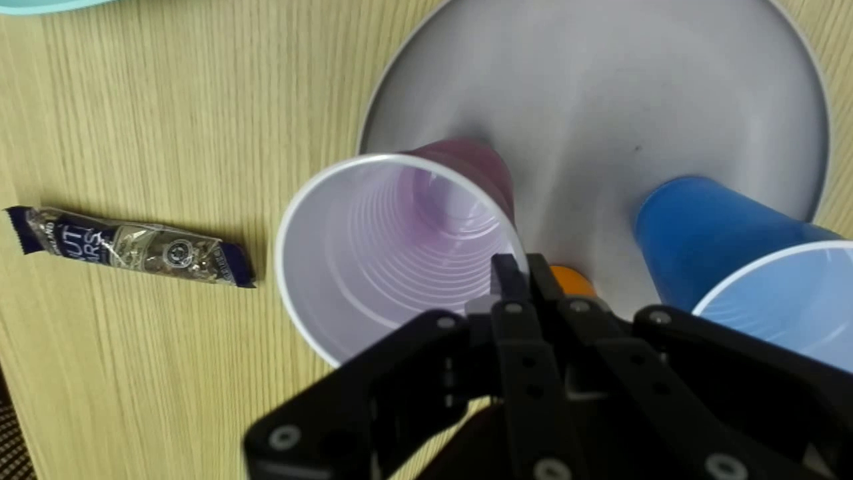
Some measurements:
Estimate how far from the lens the bar @ (136, 248) is. No need to be exact.
33 cm
Can you estimate how wide the bar @ (136, 248) actually is? No need to be exact.
3 cm
Determine the length of the bar @ (136, 248). No need to be exact.
16 cm
